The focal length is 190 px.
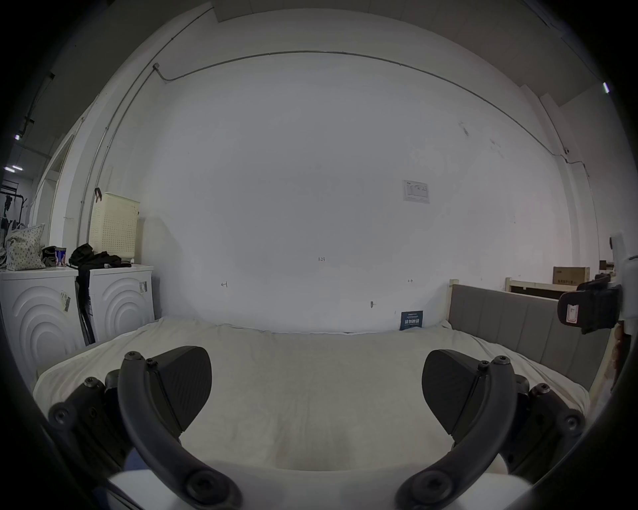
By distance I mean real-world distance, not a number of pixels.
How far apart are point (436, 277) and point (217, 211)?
63.79 inches

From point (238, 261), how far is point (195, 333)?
0.532 metres

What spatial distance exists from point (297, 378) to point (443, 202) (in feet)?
4.860

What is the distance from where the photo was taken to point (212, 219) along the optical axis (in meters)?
1.161

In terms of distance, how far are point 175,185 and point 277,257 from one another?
1.048 metres

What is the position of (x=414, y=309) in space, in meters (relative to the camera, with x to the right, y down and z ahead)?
(0.667, 0.376, 1.193)

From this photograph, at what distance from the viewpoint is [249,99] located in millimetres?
1179

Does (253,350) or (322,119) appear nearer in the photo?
(253,350)

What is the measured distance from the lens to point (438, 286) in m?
1.205

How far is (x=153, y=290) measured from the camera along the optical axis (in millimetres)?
1125

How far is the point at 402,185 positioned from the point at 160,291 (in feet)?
6.579

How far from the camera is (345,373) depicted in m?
0.653

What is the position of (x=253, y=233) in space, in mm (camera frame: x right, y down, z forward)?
(-427, -144, 1169)

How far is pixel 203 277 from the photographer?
1.152 meters

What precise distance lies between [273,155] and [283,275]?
83.1 centimetres

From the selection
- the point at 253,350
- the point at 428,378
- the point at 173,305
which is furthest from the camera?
the point at 173,305

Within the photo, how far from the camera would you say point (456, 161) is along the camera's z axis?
1.235 m

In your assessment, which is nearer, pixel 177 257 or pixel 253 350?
pixel 253 350

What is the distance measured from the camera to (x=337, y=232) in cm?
118.7

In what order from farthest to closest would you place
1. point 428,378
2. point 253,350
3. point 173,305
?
point 173,305 → point 253,350 → point 428,378

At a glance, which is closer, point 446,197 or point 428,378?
point 428,378

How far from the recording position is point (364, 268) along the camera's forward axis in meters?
1.189

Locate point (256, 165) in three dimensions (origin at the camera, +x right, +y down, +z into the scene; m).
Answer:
(-0.435, -0.631, 1.176)
